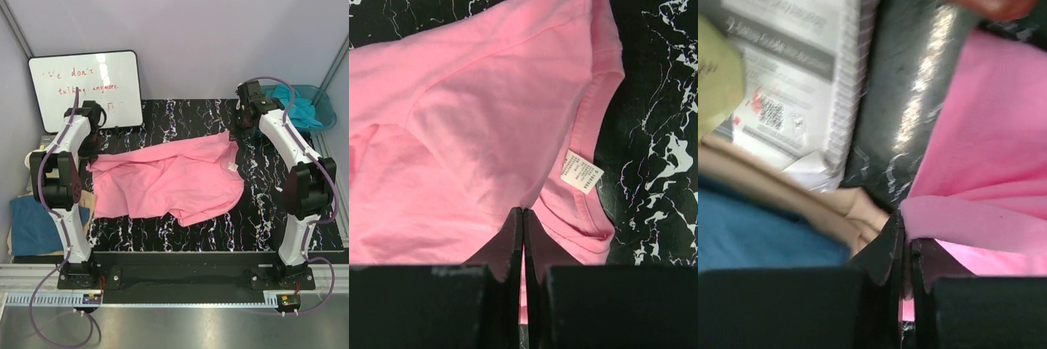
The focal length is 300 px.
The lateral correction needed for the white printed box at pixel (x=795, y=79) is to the left.
